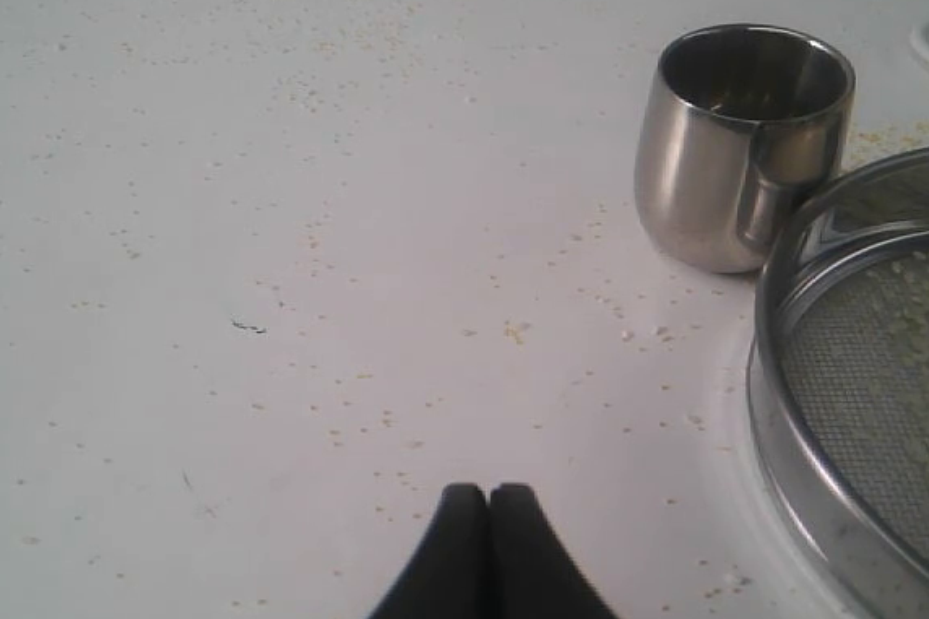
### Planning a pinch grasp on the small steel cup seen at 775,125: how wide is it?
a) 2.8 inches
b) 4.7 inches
a

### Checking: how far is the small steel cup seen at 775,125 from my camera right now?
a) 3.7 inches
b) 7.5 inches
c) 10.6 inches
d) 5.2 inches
c

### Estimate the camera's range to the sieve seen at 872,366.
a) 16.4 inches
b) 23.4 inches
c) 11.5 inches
c

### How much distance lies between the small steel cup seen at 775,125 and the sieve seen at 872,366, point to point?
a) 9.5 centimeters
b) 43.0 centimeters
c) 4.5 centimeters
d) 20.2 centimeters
a

